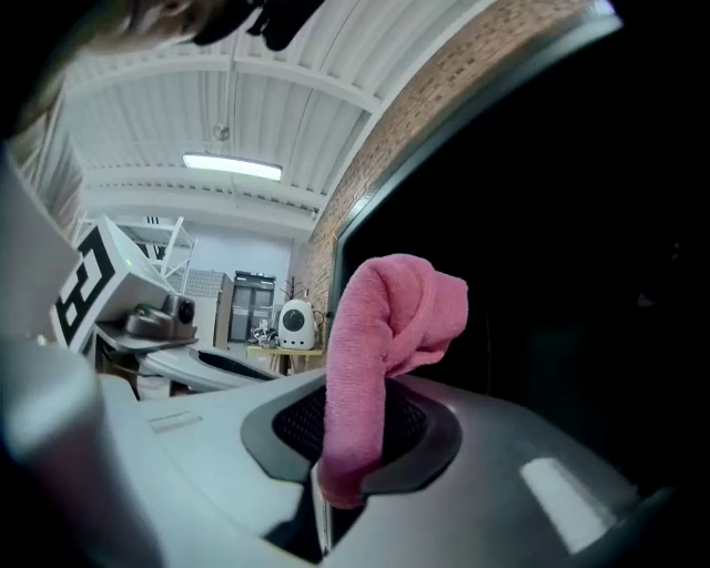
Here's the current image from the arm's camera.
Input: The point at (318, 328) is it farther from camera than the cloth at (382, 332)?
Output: yes
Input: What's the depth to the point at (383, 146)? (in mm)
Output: The z-distance from the camera to the point at (383, 146) is 882 mm.
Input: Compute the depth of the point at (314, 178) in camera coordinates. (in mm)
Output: Relative to the camera, the point at (314, 178) sits at a depth of 2101 mm.
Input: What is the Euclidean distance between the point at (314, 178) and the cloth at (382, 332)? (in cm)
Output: The point at (314, 178) and the cloth at (382, 332) sit about 262.7 cm from each other.
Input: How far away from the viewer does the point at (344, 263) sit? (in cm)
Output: The point at (344, 263) sits 17.6 cm from the camera.
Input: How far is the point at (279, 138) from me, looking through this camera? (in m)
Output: The point at (279, 138) has a depth from the camera of 1.469 m.
